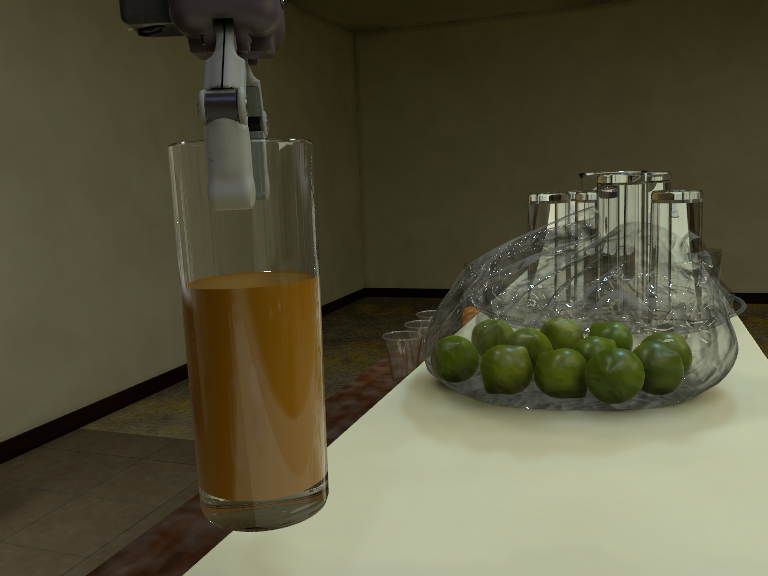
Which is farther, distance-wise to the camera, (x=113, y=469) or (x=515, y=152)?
(x=515, y=152)

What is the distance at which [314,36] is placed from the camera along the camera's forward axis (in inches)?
256.10

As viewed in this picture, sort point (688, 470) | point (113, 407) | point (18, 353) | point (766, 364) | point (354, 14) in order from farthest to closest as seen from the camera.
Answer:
point (354, 14) > point (113, 407) > point (18, 353) > point (766, 364) > point (688, 470)

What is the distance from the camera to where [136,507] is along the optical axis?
2.813 meters

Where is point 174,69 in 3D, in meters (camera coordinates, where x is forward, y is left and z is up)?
(4.554, 1.357, 1.415)

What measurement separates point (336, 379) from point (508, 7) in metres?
4.040

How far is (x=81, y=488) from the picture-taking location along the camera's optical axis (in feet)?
9.897

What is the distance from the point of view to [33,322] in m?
3.514

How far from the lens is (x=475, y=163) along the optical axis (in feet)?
23.461

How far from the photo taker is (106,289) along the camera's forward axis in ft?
13.108

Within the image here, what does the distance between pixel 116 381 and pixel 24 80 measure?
1.697 m

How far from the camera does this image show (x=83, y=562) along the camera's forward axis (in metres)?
2.410

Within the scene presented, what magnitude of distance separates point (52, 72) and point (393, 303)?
4275 mm

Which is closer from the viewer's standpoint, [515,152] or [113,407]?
[113,407]

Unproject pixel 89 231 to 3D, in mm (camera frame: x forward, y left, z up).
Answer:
(3866, 1619, 311)

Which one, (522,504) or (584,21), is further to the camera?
(584,21)

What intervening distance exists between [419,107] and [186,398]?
4.223m

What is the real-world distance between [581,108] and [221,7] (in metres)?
6.939

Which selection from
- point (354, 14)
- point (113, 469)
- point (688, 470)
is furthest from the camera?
point (354, 14)

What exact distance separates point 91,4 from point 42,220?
1256 millimetres

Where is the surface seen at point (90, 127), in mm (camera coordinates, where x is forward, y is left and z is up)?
(3863, 1612, 882)

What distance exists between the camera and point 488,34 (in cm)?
691.2

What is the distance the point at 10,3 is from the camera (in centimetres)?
336.3
